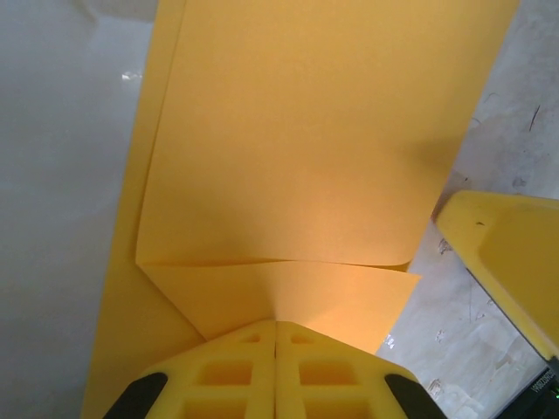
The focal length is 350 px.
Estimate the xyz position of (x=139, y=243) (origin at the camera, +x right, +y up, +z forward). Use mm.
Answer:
(-26, -6, 66)

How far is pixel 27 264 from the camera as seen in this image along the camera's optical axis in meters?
0.055

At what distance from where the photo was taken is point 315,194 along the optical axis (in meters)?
0.087

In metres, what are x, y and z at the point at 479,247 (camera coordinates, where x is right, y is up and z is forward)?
(0.060, -0.010, 0.100)

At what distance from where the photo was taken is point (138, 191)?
62 millimetres

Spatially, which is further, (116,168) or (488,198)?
(488,198)

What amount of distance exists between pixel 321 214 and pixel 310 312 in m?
0.031

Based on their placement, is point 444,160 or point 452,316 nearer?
point 444,160

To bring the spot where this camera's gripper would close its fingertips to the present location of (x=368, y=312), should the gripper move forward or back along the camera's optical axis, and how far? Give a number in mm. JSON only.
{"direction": "forward", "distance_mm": 24}

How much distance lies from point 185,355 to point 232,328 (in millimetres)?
19

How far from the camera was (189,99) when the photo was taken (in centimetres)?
6.2

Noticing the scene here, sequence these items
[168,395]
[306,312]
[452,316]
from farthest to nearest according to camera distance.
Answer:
1. [452,316]
2. [306,312]
3. [168,395]

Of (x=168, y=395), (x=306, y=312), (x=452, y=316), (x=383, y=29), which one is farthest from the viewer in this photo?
(x=452, y=316)

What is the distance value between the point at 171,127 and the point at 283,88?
25mm

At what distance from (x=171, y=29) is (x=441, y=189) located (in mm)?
99

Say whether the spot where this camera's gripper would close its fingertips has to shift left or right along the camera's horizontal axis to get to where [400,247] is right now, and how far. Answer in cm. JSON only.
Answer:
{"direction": "right", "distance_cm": 4.2}

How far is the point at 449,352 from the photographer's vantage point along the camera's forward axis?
0.177 meters

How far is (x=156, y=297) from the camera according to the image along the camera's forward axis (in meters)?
0.072

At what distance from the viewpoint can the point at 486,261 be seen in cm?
9.7

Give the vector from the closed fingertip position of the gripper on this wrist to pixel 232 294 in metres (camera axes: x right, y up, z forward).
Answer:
(-0.011, 0.014, -0.010)

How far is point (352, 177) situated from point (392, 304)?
0.059 meters

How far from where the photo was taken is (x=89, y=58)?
0.165ft

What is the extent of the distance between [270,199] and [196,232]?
0.062ft

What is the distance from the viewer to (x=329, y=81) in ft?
0.254

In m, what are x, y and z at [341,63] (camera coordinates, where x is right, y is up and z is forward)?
(0.015, 0.034, 0.078)

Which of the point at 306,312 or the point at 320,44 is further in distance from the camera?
the point at 306,312

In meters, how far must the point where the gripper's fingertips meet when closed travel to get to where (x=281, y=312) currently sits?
0.007
